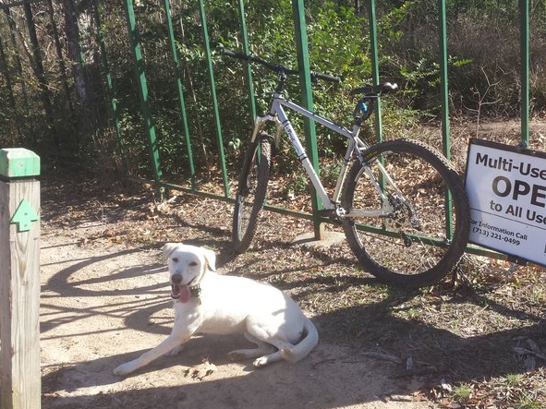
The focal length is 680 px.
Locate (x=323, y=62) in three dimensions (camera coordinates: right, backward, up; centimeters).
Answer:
(55, -728, 153)

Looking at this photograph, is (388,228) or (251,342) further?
(388,228)

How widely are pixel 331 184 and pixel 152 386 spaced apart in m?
3.63

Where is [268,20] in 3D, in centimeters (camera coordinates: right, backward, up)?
(-5, -723, 195)

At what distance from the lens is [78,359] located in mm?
3945

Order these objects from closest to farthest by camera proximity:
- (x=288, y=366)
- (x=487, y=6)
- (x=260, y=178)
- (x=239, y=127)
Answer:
(x=288, y=366), (x=260, y=178), (x=239, y=127), (x=487, y=6)

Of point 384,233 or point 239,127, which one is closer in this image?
point 384,233

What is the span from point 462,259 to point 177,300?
1846 millimetres

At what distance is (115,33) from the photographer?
740cm

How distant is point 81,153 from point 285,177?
7.82 ft

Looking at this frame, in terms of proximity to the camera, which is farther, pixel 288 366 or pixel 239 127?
pixel 239 127

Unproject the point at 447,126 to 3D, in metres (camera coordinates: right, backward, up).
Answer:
(1.08, -4.17, 0.49)

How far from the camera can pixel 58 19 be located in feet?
26.3

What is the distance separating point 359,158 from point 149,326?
5.64 ft

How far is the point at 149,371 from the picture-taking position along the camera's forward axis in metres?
3.72

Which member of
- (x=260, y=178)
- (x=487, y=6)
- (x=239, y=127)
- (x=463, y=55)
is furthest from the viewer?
(x=487, y=6)

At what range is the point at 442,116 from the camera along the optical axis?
13.4 feet

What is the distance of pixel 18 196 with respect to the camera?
2.87 meters

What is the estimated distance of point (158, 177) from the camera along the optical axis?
22.4 ft

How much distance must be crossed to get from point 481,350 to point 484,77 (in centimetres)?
722

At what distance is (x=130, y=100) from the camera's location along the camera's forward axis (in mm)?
7320

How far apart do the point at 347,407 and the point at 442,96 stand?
1906 millimetres

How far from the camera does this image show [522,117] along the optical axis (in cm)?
375
